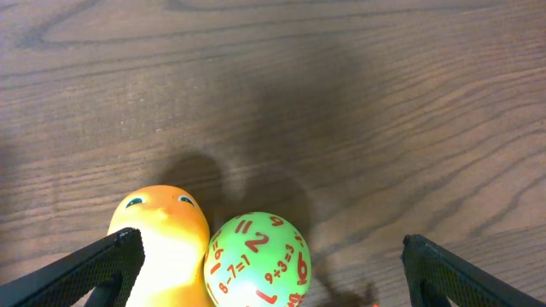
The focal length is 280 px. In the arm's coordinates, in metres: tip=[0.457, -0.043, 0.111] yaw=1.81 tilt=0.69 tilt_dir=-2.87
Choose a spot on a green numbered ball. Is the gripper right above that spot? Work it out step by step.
Green numbered ball: at (257, 256)
Where the gripper would land: (273, 243)
Error right in the picture ≈ -0.009 m
Error up in the picture ≈ -0.006 m
Picture right, in the arm's axes = (cos(yaw), sin(yaw)) = (cos(1.81), sin(1.81)) = (-0.237, 0.972)
Picture up, in the arm's axes = (-sin(yaw), cos(yaw)) = (-0.972, -0.237)
Move = error right · picture right + error up · picture up = -0.009 · (-0.237, 0.972) + (-0.006) · (-0.972, -0.237) = (0.008, -0.007) m
Target = tip + move = (0.457, -0.043) + (0.008, -0.007) = (0.465, -0.050) m
Distance to move = √(0.008² + (-0.007)²) = 0.011 m
Lined up (within 0.02 m)? 0.011 < 0.02, so yes
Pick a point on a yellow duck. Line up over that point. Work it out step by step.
Yellow duck: at (159, 210)
Where the gripper would land: (273, 243)
Error right in the picture ≈ -0.065 m
Error up in the picture ≈ 0.018 m
Picture right, in the arm's axes = (cos(yaw), sin(yaw)) = (cos(1.81), sin(1.81)) = (-0.237, 0.972)
Picture up, in the arm's axes = (-sin(yaw), cos(yaw)) = (-0.972, -0.237)
Move = error right · picture right + error up · picture up = -0.065 · (-0.237, 0.972) + 0.018 · (-0.972, -0.237) = (-0.002, -0.067) m
Target = tip + move = (0.457, -0.043) + (-0.002, -0.067) = (0.455, -0.110) m
Distance to move = √((-0.002)² + (-0.067)²) = 0.067 m
Lined up already (within 0.02 m)? 0.067 ≥ 0.02, so no
